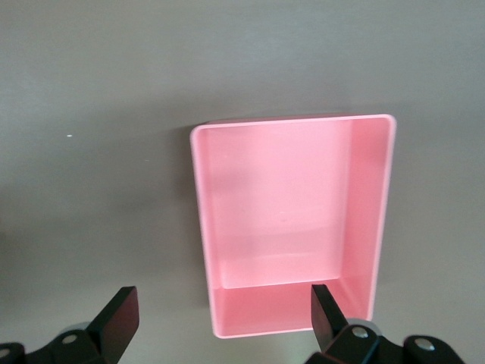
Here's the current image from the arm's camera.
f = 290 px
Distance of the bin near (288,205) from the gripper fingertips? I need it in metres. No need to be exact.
0.33

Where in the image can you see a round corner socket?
Round corner socket not visible.

